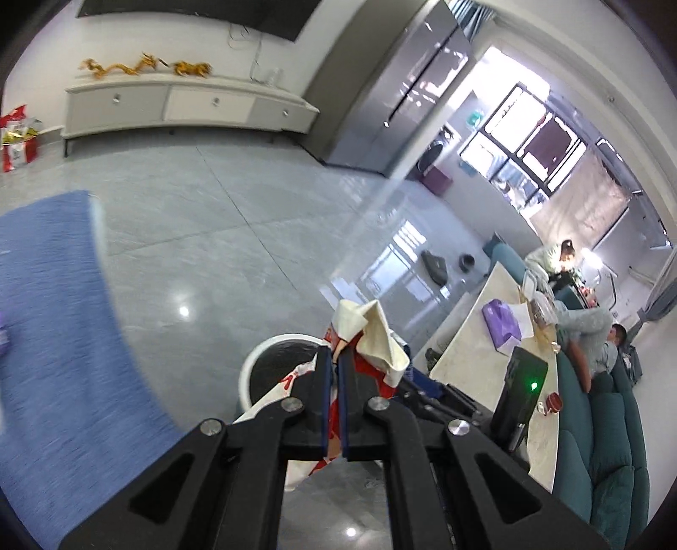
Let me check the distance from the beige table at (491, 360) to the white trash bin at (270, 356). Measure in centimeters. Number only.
52.9
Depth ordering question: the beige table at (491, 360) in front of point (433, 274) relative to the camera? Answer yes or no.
Yes.
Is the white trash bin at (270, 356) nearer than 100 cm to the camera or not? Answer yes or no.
Yes.
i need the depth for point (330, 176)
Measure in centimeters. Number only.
184.7
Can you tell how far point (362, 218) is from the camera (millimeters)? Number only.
1629
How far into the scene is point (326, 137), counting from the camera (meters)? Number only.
1.771
